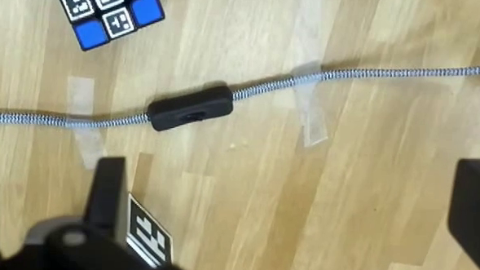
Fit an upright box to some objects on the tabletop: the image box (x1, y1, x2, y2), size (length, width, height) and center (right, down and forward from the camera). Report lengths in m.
black inline cord switch: [147, 85, 234, 132], [0.059, 0.020, 0.020], [-0.035, -0.021, 0.421] m

